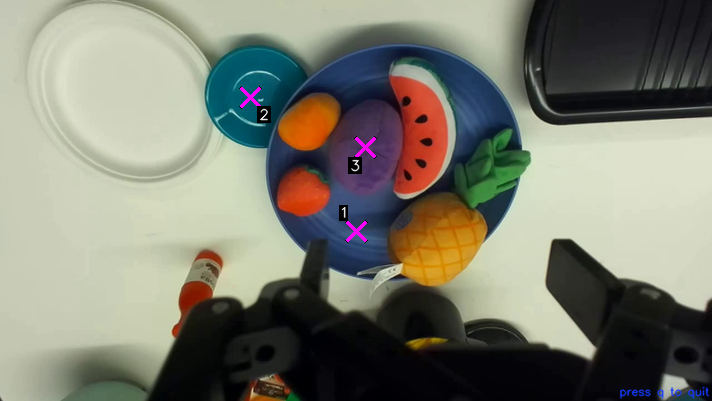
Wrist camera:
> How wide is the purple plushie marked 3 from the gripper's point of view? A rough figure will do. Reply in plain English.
The width across the purple plushie marked 3 works out to 6 centimetres.
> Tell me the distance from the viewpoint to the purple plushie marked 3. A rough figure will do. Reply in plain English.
The depth of the purple plushie marked 3 is 35 centimetres.
